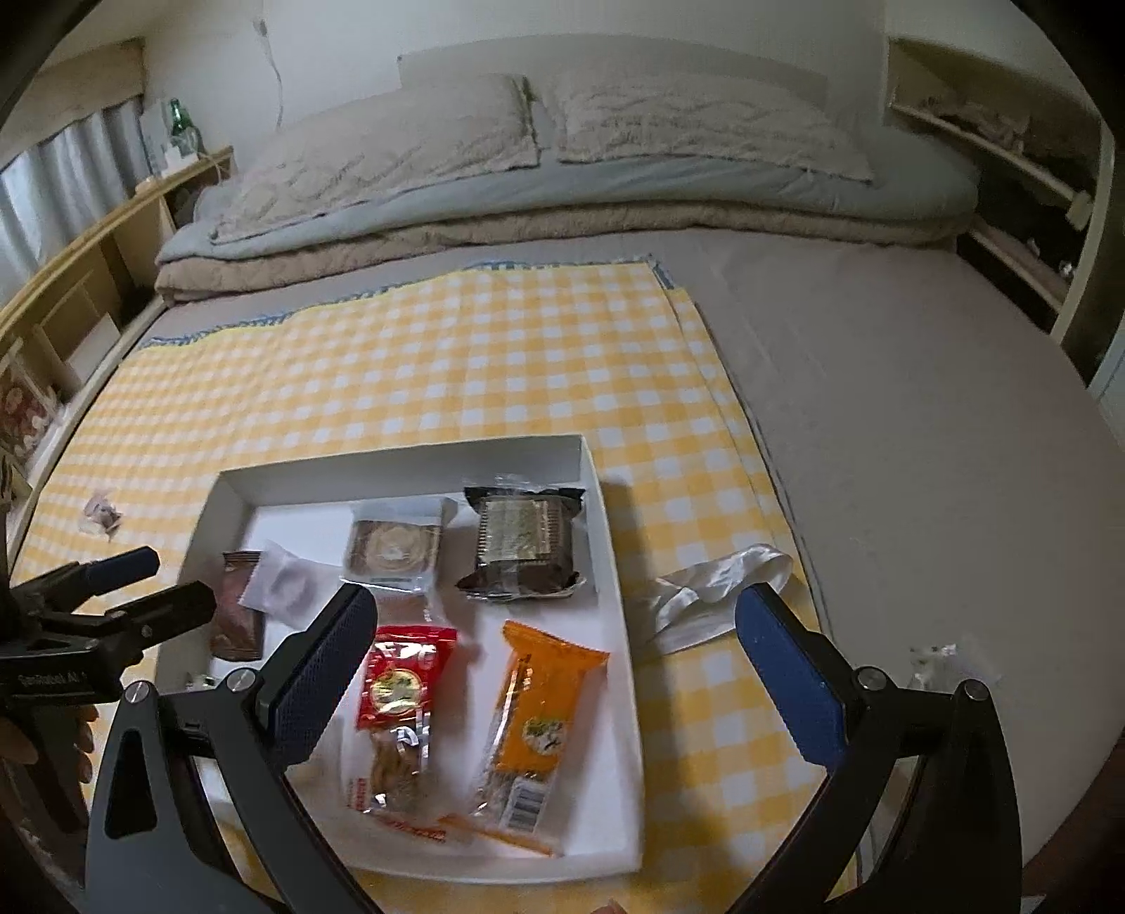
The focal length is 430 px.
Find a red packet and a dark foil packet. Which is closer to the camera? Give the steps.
Red packet: pixel (401, 685), depth: about 20.7 cm
Dark foil packet: pixel (523, 545), depth: about 25.7 cm
Comparison: 20.7 < 25.7
Closer: red packet
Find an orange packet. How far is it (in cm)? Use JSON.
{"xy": [543, 709], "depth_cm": 19.6}
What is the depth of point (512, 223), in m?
0.651
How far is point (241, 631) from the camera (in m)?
0.240
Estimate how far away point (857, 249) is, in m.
0.628
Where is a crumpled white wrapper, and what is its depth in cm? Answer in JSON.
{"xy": [717, 583], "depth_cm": 24.6}
